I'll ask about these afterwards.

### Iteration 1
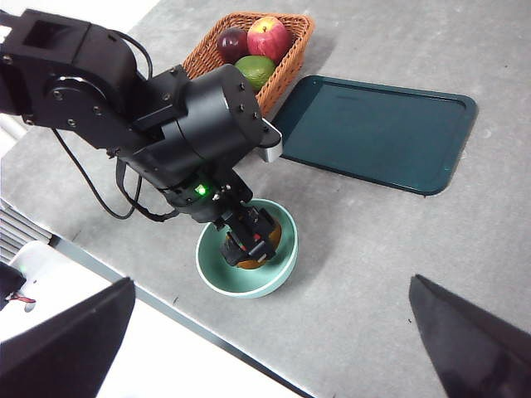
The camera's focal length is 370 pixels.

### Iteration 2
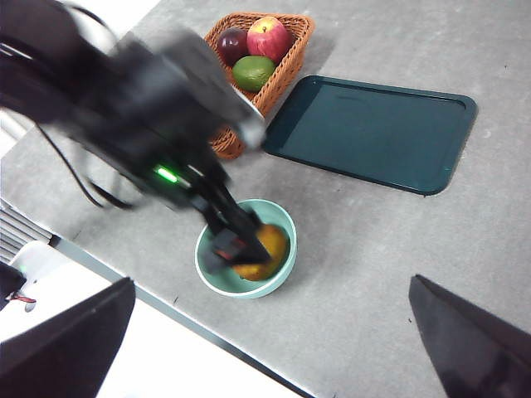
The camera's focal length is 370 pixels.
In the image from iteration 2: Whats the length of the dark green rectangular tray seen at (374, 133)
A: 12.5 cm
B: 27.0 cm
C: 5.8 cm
B
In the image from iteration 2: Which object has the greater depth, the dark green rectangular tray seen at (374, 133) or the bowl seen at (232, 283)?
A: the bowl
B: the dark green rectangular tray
B
